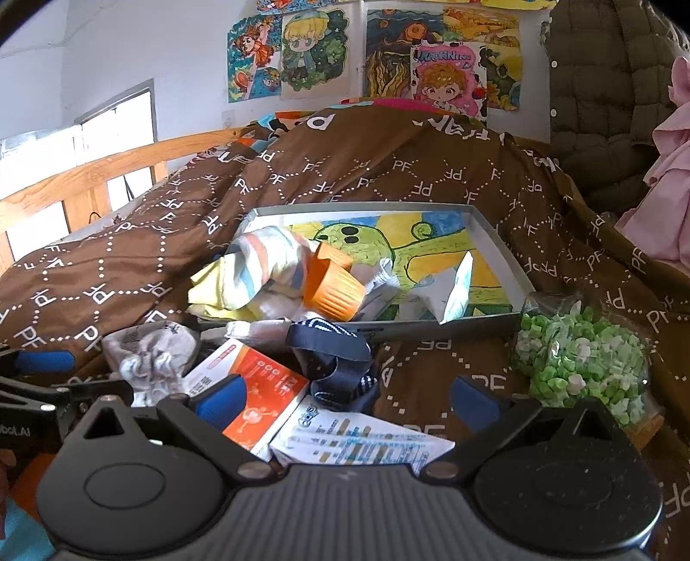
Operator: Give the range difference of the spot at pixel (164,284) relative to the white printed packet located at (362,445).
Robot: 15.1cm
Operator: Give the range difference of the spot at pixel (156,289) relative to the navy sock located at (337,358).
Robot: 10.4cm
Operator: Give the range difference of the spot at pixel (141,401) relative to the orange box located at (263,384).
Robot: -4.9cm
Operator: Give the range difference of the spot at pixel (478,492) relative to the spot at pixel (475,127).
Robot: -55.7cm
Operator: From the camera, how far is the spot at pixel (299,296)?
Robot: 32.3cm
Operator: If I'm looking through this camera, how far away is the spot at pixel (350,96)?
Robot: 94.5cm
